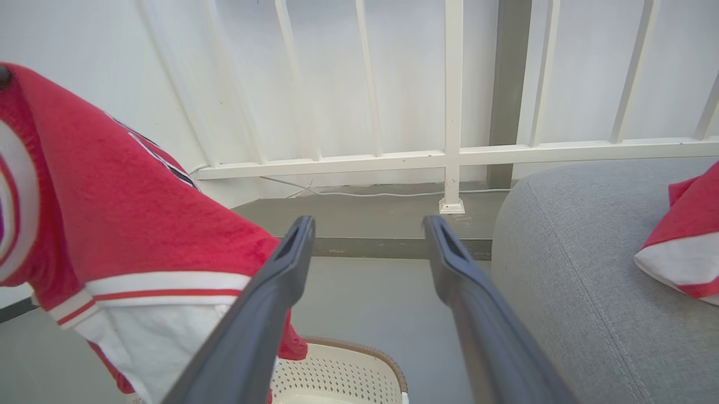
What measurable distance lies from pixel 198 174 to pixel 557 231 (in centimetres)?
99.6

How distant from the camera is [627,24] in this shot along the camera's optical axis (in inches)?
25.91

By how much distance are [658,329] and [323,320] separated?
1.886ft

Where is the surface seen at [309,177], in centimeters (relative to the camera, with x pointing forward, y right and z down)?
(110.1, -19.4, -9.5)

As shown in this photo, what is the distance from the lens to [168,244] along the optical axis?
0.440ft

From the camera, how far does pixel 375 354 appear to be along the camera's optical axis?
0.41 metres

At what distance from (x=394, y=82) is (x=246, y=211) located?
691 millimetres

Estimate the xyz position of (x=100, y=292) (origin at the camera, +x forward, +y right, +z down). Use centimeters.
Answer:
(13.4, -13.0, 4.6)

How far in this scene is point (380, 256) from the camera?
0.78 meters

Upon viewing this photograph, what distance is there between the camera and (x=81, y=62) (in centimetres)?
67.9

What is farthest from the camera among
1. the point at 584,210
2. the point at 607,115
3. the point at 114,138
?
the point at 607,115

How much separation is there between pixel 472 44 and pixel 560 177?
58.0cm

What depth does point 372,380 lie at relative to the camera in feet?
1.45

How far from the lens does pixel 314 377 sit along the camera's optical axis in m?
0.49

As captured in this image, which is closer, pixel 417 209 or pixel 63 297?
pixel 63 297

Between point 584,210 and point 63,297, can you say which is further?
point 584,210

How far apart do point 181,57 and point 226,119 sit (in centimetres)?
21.2

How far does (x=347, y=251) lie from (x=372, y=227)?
3.84 inches

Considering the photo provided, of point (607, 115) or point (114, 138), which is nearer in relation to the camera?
point (114, 138)

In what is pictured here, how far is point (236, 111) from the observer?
93.5 cm

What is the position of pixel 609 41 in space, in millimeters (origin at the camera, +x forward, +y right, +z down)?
(690, 663, -424)

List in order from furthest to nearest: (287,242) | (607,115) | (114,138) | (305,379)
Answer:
(607,115) → (305,379) → (114,138) → (287,242)

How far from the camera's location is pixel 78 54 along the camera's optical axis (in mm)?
672
